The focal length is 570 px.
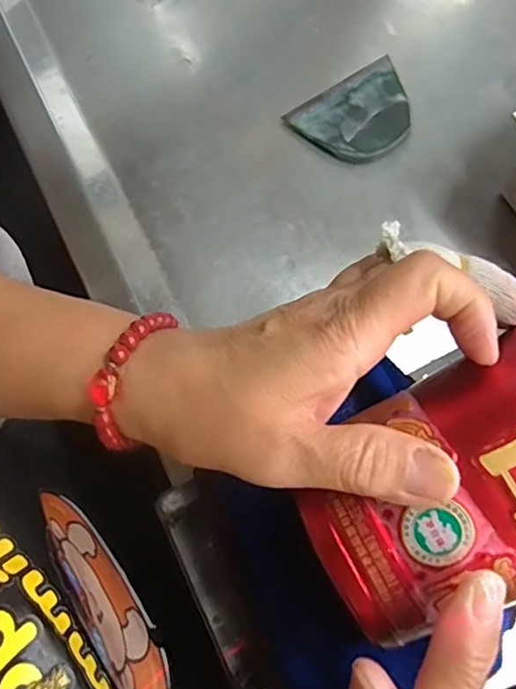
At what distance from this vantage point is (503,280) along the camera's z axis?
0.22 meters

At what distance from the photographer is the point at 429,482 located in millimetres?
182

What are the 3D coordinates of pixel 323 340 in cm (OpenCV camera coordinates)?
(2.2, -0.2, 19.6)

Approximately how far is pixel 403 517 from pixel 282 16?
619 millimetres

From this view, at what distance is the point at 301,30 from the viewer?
2.138 ft

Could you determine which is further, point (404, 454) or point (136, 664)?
point (136, 664)

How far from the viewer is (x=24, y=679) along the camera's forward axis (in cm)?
19.0

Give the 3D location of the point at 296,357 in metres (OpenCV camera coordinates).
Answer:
(0.013, 0.004, 0.194)

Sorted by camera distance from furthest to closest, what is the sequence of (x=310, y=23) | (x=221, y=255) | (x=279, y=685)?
(x=310, y=23) → (x=221, y=255) → (x=279, y=685)

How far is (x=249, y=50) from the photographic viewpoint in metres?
0.66

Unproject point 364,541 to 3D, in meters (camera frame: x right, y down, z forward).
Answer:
(0.035, 0.066, 0.195)

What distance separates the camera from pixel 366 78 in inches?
14.89

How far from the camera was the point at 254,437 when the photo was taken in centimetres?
18.6

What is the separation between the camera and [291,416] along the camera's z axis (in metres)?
0.19

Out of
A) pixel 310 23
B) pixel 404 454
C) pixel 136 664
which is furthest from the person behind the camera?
pixel 310 23

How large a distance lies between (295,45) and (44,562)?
62.6cm

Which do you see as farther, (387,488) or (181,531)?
(181,531)

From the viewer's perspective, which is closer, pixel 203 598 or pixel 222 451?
pixel 222 451

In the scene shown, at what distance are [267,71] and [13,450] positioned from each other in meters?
0.56

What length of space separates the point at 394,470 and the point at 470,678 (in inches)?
2.38

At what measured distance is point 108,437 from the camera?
0.719 feet

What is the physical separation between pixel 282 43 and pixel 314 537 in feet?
2.01

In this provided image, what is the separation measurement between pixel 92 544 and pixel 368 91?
328mm
